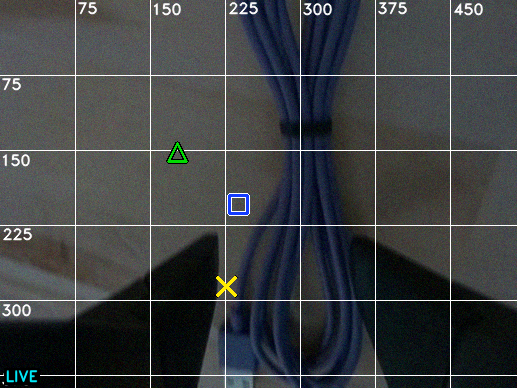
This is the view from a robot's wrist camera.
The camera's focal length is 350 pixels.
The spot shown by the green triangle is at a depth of 13.0 cm.
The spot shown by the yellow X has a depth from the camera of 13.6 cm.
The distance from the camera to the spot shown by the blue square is 12.9 cm.
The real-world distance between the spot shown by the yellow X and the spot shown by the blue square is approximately 3.4 cm.
